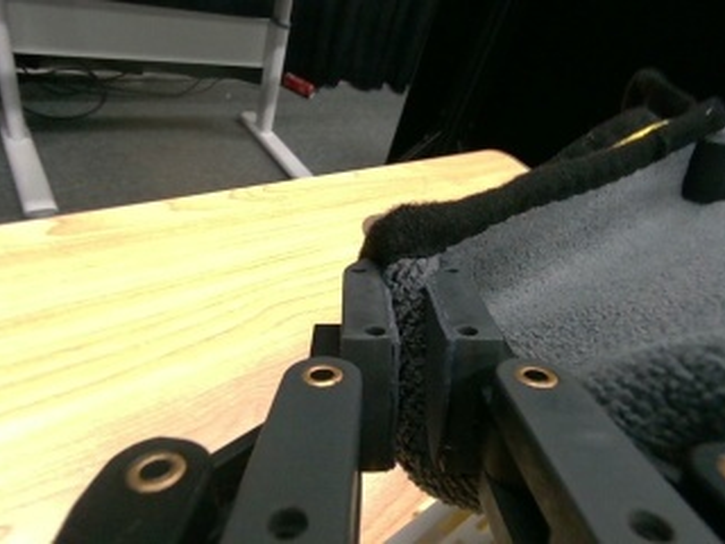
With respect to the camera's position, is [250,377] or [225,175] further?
[225,175]

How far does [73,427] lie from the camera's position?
0.682 ft

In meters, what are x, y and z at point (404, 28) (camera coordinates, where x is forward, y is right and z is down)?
(2.196, 0.186, -1.088)

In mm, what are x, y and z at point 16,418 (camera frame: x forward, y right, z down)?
(204, -147, 62)

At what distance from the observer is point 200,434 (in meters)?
0.223

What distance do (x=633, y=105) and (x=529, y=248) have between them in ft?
0.376

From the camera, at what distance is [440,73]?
1.375 meters

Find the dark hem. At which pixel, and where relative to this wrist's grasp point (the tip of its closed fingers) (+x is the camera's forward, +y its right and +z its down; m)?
[540,187], offset (0.028, 0.044, -0.032)

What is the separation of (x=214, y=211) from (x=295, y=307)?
100 mm

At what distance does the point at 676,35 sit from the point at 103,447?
1294 millimetres

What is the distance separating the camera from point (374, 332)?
8.2 cm

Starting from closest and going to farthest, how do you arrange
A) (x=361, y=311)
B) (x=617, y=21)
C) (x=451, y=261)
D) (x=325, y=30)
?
(x=361, y=311), (x=451, y=261), (x=617, y=21), (x=325, y=30)

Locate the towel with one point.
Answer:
(653, 307)

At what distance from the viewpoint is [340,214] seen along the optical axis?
0.385m

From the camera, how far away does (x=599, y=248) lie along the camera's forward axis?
0.489ft

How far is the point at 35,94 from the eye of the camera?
59.57 inches

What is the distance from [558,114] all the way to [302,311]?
3.896 ft

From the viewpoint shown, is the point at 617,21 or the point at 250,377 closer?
the point at 250,377

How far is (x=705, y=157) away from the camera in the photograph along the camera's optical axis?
16.9 centimetres
